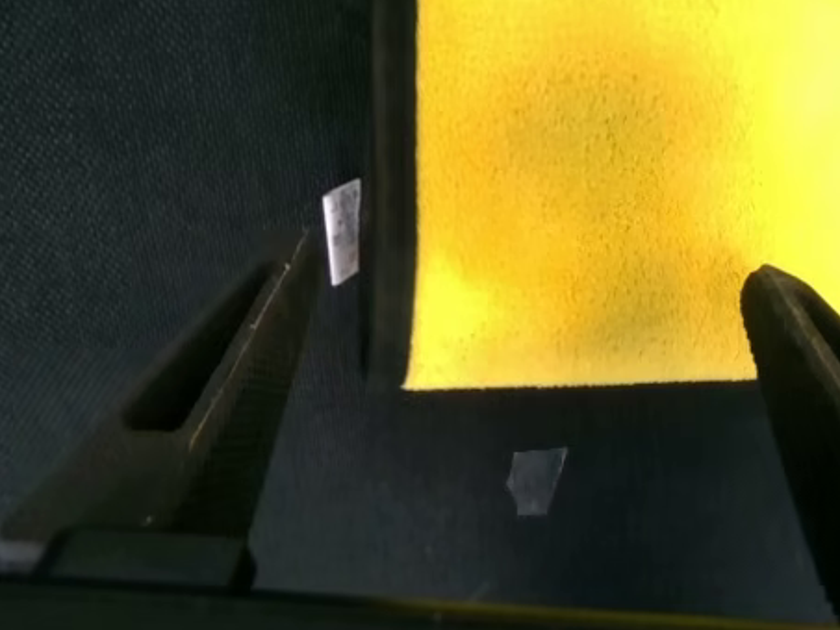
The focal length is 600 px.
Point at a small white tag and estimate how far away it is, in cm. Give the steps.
Position in the image: (342, 199)
Endpoints: (342, 186), (342, 282)
Apparent span = 282 - 186 = 96 px
Physical span: about 2.7 cm
Distance = focal length * physical span / apparent span = 600 * 2.7 / 96 = 16.9 cm
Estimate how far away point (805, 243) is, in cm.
15.7
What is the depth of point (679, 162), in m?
0.152
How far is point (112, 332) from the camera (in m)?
0.174
